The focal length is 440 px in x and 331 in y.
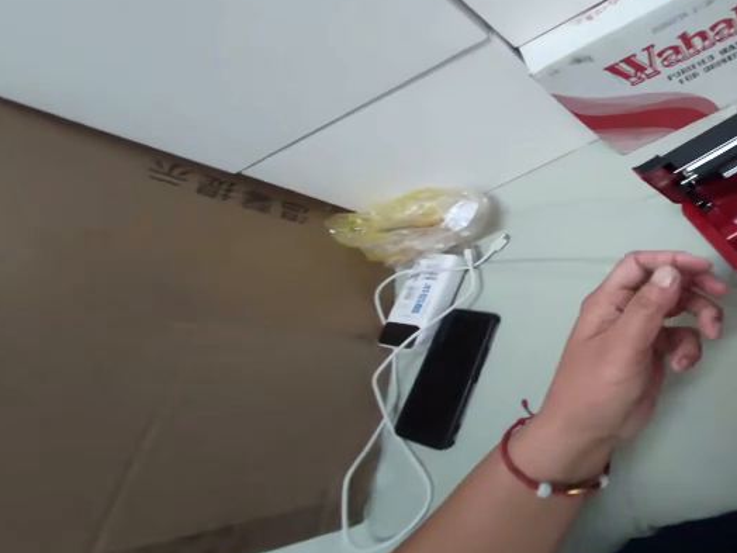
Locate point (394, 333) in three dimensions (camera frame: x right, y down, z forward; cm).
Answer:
(3.0, 9.1, 64.3)

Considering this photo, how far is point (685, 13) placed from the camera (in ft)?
0.90

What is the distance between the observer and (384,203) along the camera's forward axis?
2.165 feet

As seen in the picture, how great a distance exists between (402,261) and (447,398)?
8.63 inches

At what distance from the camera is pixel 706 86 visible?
338 mm

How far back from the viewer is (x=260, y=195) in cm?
65.0

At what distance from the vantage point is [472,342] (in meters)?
0.55

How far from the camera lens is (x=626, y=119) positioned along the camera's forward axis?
0.40 meters

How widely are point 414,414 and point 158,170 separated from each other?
1.344 ft

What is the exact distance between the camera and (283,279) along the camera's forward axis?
604 mm

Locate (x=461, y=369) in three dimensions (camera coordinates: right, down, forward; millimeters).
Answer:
(91, 136, 546)

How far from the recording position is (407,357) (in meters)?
0.63

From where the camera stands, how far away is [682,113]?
1.234 ft

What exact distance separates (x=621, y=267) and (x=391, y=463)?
1.463ft

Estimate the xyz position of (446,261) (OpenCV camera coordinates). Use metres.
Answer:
(0.080, -0.017, 0.609)
